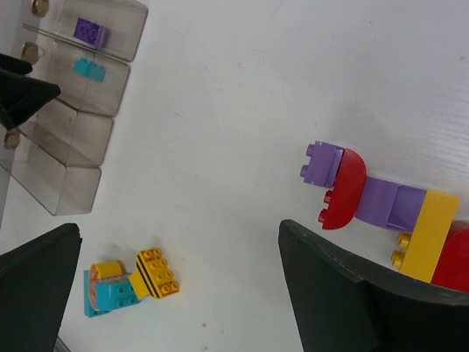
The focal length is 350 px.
Swiping the yellow brick at pixel 425,244 away from the gripper: left or right, from the camera's view?
Right
Assuming grippers parked at each side edge of the image and the closer one picks things up, will the right gripper pick up the purple brick at pixel 390,205?
Yes
